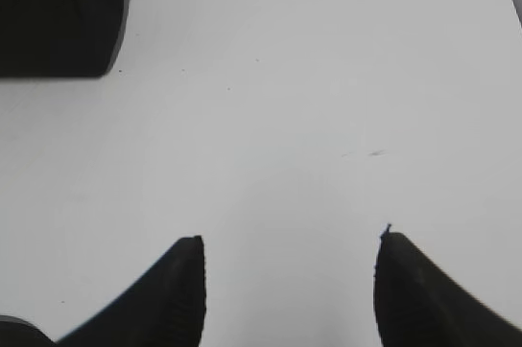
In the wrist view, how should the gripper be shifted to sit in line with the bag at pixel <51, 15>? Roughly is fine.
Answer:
7 inches to the left, 1 inch up
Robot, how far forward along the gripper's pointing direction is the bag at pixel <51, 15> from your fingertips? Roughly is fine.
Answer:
11 inches
